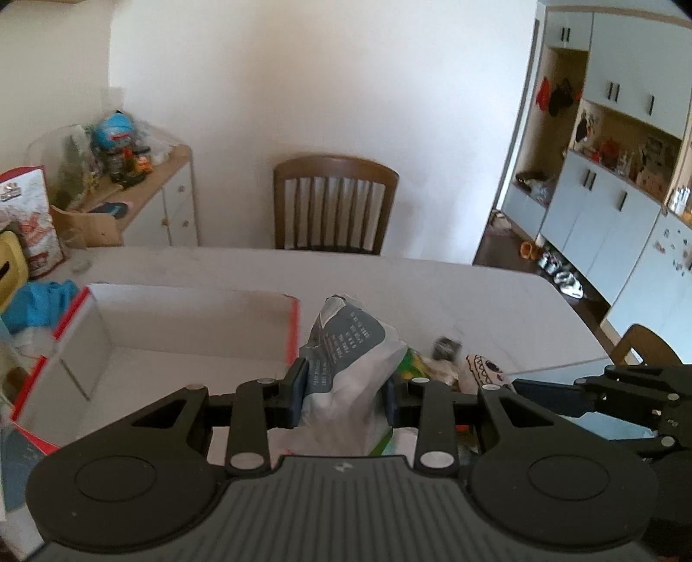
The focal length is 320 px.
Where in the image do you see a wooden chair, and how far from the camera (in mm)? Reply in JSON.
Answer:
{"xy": [335, 203], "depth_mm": 1179}

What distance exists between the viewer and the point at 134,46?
0.713 m

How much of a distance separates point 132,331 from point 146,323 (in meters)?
0.032

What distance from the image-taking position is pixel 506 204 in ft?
9.138

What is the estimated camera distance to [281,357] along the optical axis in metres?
0.392

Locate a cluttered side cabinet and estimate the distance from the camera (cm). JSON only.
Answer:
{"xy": [143, 190], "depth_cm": 73.5}

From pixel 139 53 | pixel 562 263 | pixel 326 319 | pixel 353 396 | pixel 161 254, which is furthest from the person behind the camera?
pixel 562 263

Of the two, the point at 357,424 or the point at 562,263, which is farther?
the point at 562,263

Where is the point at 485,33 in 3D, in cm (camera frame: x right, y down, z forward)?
(53.8, -95.1, 83.8)

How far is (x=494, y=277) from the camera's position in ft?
2.043

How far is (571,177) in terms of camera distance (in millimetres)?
1906

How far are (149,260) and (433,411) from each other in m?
0.604

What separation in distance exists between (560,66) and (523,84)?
1962mm

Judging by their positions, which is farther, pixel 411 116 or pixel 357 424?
pixel 411 116

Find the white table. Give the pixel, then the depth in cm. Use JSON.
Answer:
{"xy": [433, 294], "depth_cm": 55.2}

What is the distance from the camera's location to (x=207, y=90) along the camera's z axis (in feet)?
2.930

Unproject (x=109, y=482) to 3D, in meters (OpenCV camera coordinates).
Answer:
(-0.046, 0.039, 0.043)

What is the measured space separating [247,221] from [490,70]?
44.84 inches

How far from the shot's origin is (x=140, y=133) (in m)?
0.862

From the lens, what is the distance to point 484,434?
3.04 inches
